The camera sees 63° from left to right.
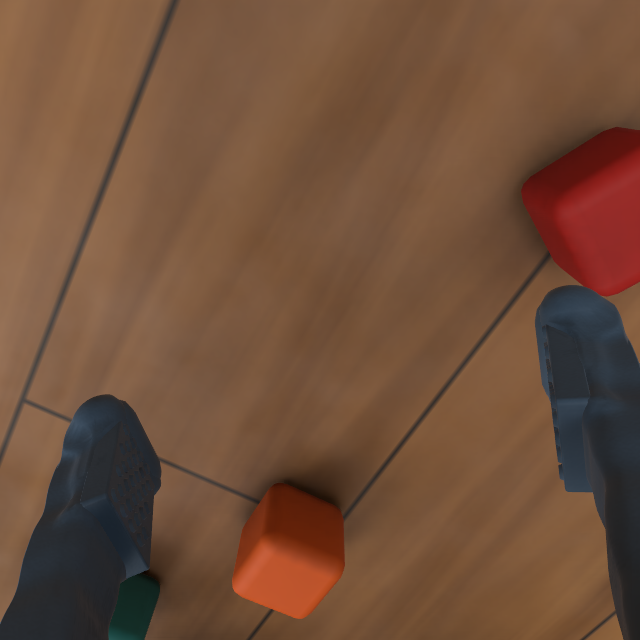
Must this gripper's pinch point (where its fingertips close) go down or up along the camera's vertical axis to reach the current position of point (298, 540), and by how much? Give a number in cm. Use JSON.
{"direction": "down", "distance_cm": 6.3}

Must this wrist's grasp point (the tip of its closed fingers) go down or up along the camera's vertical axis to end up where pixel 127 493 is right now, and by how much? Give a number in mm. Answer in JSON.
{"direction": "down", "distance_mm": 20}

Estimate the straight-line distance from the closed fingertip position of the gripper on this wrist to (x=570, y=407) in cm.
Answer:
6.0

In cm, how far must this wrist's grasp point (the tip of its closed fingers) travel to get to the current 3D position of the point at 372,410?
7.2

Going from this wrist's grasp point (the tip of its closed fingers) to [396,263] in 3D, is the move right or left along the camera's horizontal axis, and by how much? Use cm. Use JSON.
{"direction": "right", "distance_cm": 2.3}

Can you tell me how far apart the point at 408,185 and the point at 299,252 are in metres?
0.042

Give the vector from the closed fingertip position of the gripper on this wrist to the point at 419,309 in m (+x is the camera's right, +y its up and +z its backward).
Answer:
(0.032, 0.021, -0.050)

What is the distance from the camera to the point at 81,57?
0.503 ft

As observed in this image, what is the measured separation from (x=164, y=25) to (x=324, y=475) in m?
0.169

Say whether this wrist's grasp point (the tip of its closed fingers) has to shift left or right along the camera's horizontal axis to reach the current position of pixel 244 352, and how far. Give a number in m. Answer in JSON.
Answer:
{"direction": "left", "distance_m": 0.031}

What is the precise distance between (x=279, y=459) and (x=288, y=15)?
0.158 m

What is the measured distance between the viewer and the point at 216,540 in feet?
0.762

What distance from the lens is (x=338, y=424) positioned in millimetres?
205

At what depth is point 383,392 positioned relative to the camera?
19.9 centimetres

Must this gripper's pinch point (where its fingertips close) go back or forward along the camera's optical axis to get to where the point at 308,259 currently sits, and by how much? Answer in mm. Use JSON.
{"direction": "forward", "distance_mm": 43}

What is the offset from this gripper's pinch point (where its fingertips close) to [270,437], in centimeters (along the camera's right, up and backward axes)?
(-2.3, -2.9, -7.4)

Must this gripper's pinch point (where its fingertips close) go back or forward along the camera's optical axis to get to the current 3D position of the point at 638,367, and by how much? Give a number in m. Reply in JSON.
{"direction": "back", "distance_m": 0.040}

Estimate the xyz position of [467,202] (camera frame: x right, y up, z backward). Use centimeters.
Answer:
(4.8, 3.8, -16.9)

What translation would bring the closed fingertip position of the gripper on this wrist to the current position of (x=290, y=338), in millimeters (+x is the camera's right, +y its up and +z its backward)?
(-14, 11, -56)

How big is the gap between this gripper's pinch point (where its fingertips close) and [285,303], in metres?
0.057
